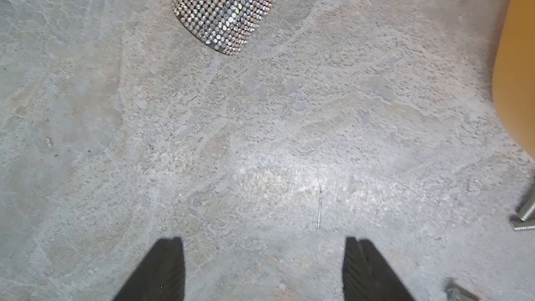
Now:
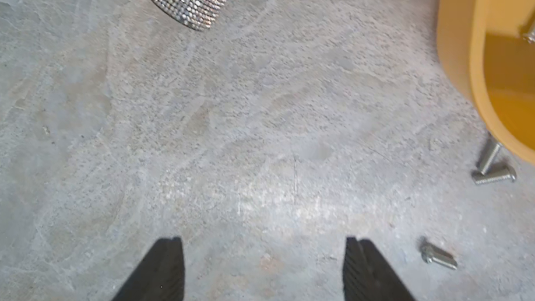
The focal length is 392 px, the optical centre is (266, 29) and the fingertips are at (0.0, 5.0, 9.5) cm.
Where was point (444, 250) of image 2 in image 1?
[471, 292]
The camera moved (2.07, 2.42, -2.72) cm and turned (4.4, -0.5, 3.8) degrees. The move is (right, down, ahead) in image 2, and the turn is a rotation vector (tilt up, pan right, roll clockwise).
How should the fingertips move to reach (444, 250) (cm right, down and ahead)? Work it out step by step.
In image 1: (471, 292)
Lens distortion: small
Without the rotation = (471, 292) rotated by (-4.4, 0.5, -3.8) degrees = (506, 324)
Shift in y = 324 - 250 = 74 px
Pixels from centre = 324 - 29 = 295 px
Depth = (focal length · move down - pixels from centre · move ahead) / shift = (392 · 2.42 - 295 · (-2.72)) / 74 = (948.64 - (-802.4)) / 74 = 1751.04 / 74 = 23.7 cm
Right of the camera ≈ 10.8 cm
Down from the camera ≈ 12.6 cm
From the fingertips = (right, down, depth) - fingertips = (10.8, 12.6, 23.7) - (0.0, 5.0, 9.5) = (10.8, 7.6, 14.2) cm
Between the fingers? no
